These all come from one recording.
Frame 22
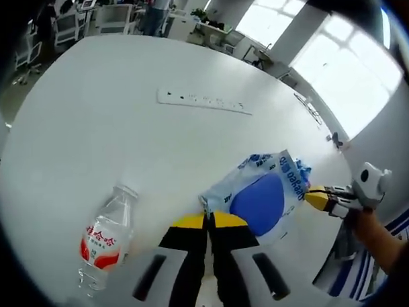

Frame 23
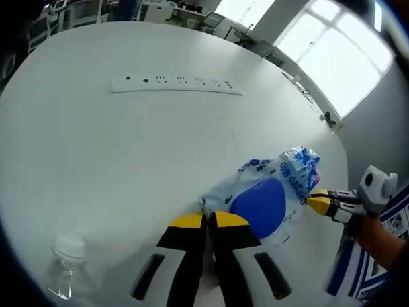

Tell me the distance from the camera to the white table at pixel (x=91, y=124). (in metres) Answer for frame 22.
0.194
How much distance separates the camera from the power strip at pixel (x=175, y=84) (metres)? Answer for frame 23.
0.231
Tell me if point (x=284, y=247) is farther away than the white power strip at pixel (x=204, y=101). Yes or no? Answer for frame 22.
No.
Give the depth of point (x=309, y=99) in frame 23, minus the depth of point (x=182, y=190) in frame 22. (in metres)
0.782
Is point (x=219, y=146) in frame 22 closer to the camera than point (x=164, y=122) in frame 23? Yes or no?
No.
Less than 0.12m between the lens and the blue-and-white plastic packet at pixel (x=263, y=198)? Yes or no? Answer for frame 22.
No.
